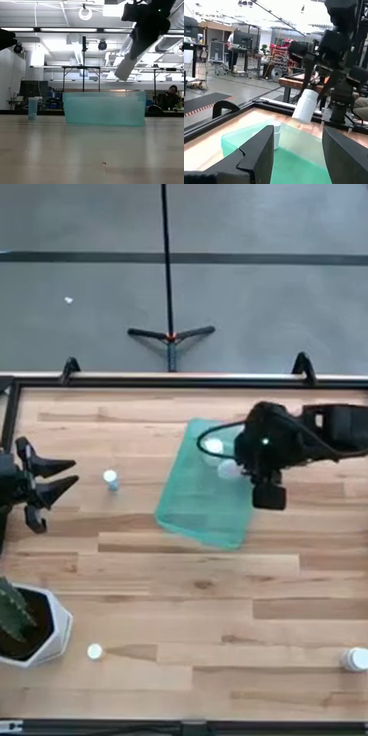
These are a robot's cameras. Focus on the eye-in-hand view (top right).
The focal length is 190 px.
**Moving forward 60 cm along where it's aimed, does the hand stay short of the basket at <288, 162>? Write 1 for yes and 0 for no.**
0

